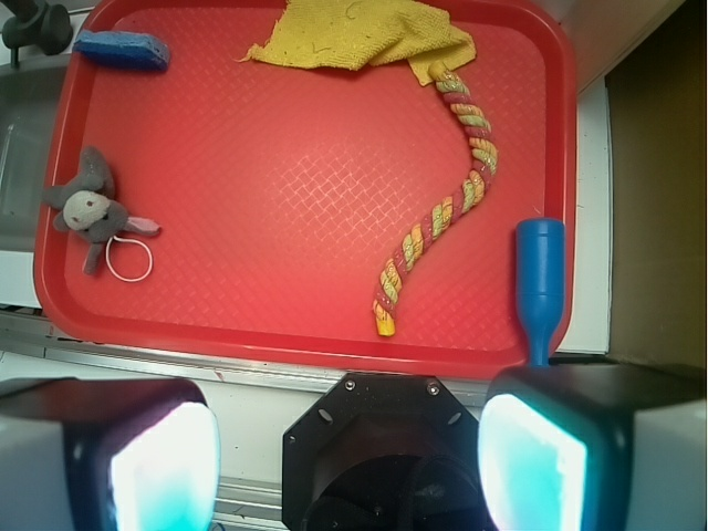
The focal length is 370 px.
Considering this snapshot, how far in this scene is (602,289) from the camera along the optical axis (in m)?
0.279

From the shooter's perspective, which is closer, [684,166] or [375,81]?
[684,166]

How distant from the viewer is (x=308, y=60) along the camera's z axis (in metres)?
0.289

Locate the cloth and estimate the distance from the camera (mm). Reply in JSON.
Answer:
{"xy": [354, 33], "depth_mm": 276}

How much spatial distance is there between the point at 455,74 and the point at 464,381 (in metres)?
0.238

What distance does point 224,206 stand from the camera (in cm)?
29.1

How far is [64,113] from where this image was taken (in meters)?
0.286

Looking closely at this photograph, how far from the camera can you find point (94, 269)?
11.35 inches

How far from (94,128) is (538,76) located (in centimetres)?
37.6

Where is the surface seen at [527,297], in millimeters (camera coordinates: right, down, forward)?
(133, 18, 251)

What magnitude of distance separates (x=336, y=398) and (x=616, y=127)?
0.312 metres

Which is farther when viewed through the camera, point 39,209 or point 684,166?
point 39,209

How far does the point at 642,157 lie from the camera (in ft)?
0.824

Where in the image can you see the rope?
(475, 188)

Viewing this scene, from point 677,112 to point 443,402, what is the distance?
0.254m

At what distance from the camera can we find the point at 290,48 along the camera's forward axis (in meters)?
0.291

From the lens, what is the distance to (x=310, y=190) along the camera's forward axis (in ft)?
0.947

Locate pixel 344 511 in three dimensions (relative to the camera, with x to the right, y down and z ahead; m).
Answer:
(0.005, 0.134, 0.197)
